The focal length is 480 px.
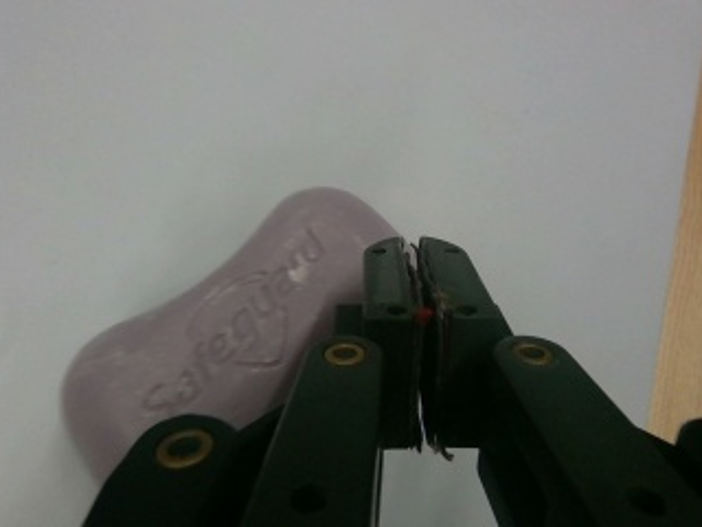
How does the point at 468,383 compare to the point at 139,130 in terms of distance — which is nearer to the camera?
the point at 468,383

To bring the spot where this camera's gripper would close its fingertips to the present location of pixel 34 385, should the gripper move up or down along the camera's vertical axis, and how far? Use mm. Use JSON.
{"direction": "down", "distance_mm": 29}

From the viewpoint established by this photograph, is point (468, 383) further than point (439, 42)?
No

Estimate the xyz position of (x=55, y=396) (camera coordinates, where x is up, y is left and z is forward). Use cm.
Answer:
(-3.8, 8.4, 13.7)

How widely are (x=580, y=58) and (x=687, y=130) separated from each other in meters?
0.049

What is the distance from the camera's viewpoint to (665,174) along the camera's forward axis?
16.5cm

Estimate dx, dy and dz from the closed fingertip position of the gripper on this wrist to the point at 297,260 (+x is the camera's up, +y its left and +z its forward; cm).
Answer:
(0.7, 2.7, 0.5)

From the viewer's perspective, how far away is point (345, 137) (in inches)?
6.81

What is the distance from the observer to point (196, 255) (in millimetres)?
155

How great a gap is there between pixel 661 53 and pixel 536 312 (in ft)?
0.422

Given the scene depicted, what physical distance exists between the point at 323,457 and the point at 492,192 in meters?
0.130

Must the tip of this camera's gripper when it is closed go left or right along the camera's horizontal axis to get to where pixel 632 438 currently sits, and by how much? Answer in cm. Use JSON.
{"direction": "right", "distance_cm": 1.9}

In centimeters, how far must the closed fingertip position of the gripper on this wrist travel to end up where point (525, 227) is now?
6.6

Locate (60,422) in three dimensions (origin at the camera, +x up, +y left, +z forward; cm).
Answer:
(-4.5, 8.1, 13.5)

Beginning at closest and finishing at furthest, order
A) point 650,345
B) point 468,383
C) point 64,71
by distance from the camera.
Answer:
point 468,383 < point 650,345 < point 64,71

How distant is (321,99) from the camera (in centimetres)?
18.0

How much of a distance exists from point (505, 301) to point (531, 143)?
63 millimetres

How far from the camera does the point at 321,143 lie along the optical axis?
172mm

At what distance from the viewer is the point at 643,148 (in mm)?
170

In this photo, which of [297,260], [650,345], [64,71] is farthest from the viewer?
[64,71]

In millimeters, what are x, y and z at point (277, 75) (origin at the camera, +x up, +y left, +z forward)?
(73, 28, 185)

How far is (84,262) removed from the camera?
0.505 ft

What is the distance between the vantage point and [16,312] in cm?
14.7

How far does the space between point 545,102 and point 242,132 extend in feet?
0.376

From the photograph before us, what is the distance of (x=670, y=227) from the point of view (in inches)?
6.19

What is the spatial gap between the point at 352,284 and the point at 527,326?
6.4 centimetres

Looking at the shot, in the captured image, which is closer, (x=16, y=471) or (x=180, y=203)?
(x=16, y=471)
